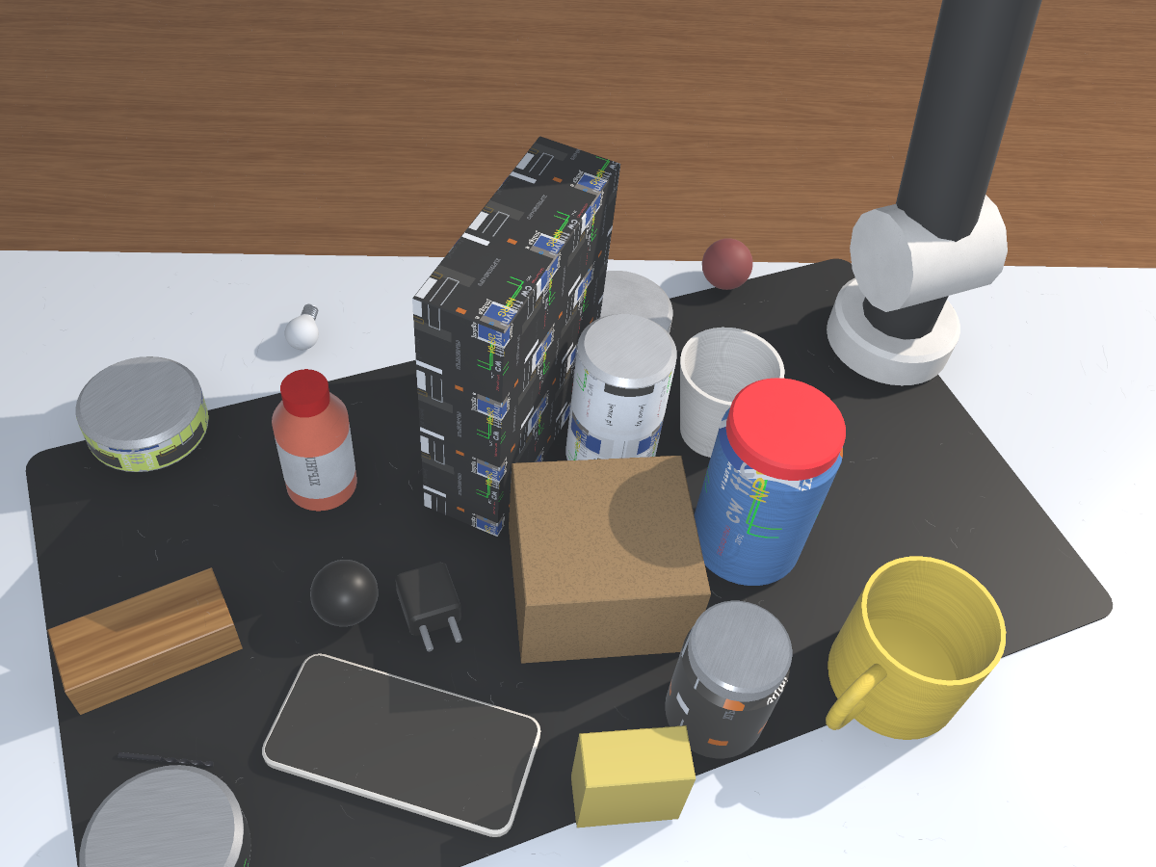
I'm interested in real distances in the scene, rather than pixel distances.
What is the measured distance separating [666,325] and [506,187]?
0.22m

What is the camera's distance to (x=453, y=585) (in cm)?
71.3

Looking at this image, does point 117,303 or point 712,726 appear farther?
point 117,303

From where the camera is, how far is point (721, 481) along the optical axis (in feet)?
2.27

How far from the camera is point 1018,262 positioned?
2124 millimetres

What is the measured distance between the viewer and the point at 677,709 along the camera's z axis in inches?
25.93

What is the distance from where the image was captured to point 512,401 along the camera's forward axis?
67.0 cm

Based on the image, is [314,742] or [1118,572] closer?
[314,742]

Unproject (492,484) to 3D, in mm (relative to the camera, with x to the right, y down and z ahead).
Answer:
(-56, 33, 718)

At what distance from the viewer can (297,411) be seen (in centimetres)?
69.6

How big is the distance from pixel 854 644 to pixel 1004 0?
40.7 cm

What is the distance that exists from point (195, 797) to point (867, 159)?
2026 millimetres

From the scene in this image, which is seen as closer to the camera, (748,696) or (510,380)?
(748,696)

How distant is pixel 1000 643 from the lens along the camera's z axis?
0.65 metres

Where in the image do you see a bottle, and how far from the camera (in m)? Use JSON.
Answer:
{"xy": [314, 442], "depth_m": 0.709}

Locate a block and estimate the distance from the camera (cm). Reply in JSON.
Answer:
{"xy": [143, 641], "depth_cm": 66.0}

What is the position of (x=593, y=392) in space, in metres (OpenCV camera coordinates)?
(0.010, -0.027, 0.719)

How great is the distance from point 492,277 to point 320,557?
0.24 metres

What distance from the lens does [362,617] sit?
2.286 feet
